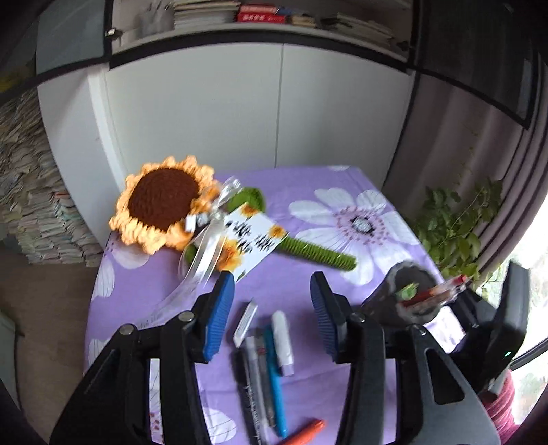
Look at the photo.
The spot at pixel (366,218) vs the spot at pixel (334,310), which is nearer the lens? The spot at pixel (334,310)
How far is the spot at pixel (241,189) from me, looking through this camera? 0.354m
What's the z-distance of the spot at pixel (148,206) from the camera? 0.277m
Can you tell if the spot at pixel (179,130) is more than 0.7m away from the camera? No
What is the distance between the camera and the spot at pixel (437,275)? 0.283m
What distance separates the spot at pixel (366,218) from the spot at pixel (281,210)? 0.165m
